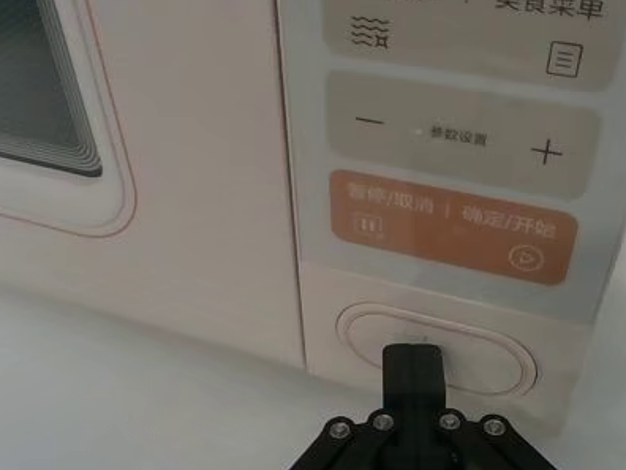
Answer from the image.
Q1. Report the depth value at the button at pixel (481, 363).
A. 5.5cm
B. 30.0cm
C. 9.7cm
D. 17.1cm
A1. D. 17.1cm

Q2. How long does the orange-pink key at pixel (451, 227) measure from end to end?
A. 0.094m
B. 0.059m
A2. B. 0.059m

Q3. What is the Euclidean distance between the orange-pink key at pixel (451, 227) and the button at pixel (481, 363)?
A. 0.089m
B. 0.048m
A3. B. 0.048m

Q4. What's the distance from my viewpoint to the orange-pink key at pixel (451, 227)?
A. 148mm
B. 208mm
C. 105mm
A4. A. 148mm

